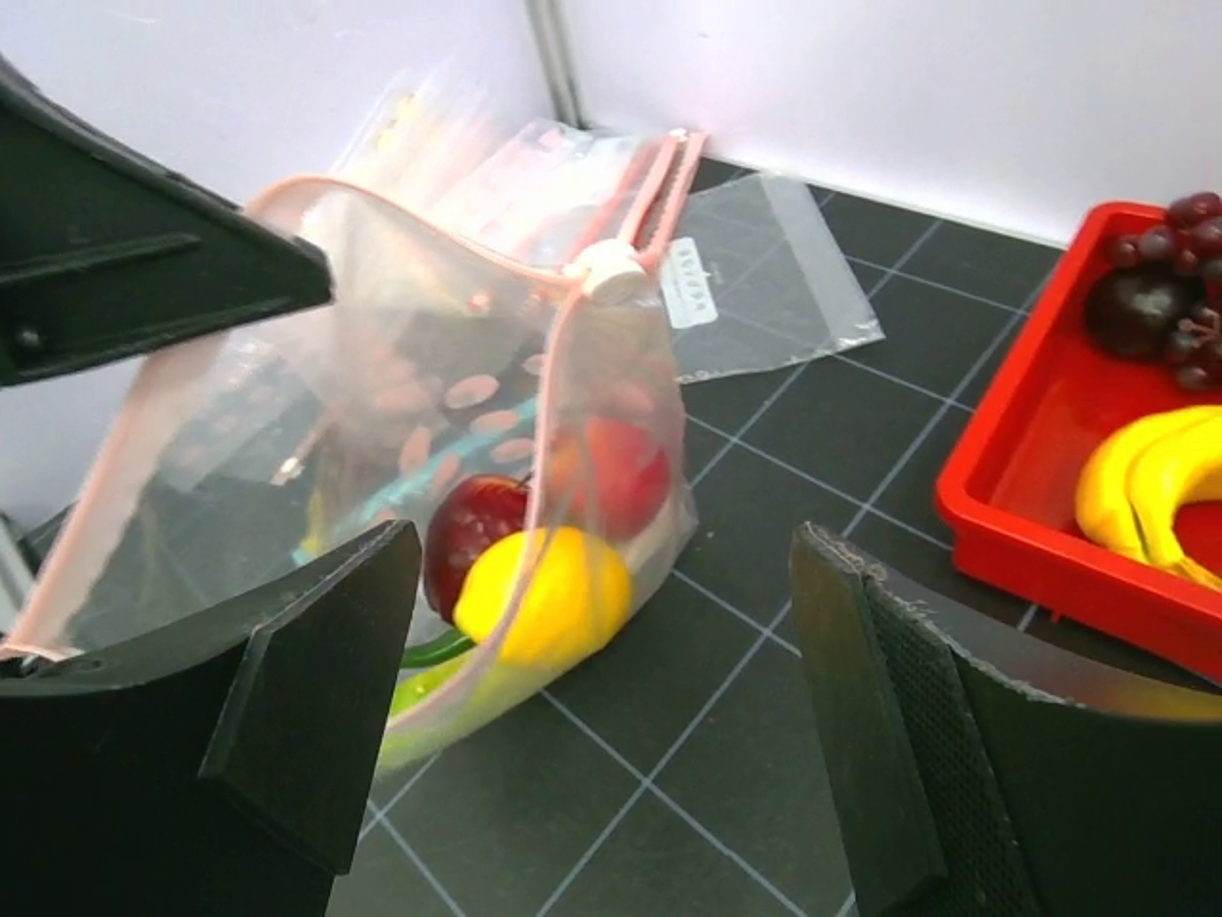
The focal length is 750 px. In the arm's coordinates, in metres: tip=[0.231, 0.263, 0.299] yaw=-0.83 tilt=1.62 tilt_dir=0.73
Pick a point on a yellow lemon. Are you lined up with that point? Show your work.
Yellow lemon: at (579, 593)
Spot straight below the gripper: (733, 892)
Gap right in the image ≈ -0.044 m
Gap up in the image ≈ 0.089 m
Image right, in the arm's axes = (cos(yaw), sin(yaw)) = (cos(-0.83), sin(-0.83)) = (0.675, -0.738)
Image up, in the arm's axes = (-sin(yaw), cos(yaw)) = (0.738, 0.675)
Move = gap right × image right + gap up × image up = -0.044 × (0.675, -0.738) + 0.089 × (0.738, 0.675) = (0.036, 0.093) m
Goal = tip + move = (0.231, 0.263) + (0.036, 0.093) = (0.267, 0.356) m
Distance to move = √(0.036² + 0.093²) = 0.100 m
Lined up (within 0.02 m)? 0.100 ≥ 0.02, so no
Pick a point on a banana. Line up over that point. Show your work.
Banana: at (1104, 516)
Spot straight below the gripper: (733, 892)
Gap right in the image ≈ 0.213 m
Gap up in the image ≈ 0.151 m
Image right, in the arm's axes = (cos(yaw), sin(yaw)) = (cos(-0.83), sin(-0.83)) = (0.675, -0.738)
Image up, in the arm's axes = (-sin(yaw), cos(yaw)) = (0.738, 0.675)
Move = gap right × image right + gap up × image up = 0.213 × (0.675, -0.738) + 0.151 × (0.738, 0.675) = (0.255, -0.055) m
Goal = tip + move = (0.231, 0.263) + (0.255, -0.055) = (0.486, 0.208) m
Distance to move = √(0.255² + (-0.055)²) = 0.261 m
Lined up to begin with (within 0.02 m)? 0.261 ≥ 0.02, so no
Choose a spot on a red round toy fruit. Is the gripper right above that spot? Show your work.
Red round toy fruit: at (482, 511)
Spot straight below the gripper: (733, 892)
Gap right in the image ≈ -0.092 m
Gap up in the image ≈ 0.135 m
Image right, in the arm's axes = (cos(yaw), sin(yaw)) = (cos(-0.83), sin(-0.83)) = (0.675, -0.738)
Image up, in the arm's axes = (-sin(yaw), cos(yaw)) = (0.738, 0.675)
Move = gap right × image right + gap up × image up = -0.092 × (0.675, -0.738) + 0.135 × (0.738, 0.675) = (0.038, 0.159) m
Goal = tip + move = (0.231, 0.263) + (0.038, 0.159) = (0.269, 0.422) m
Distance to move = √(0.038² + 0.159²) = 0.163 m
Lined up (within 0.02 m)? 0.163 ≥ 0.02, so no
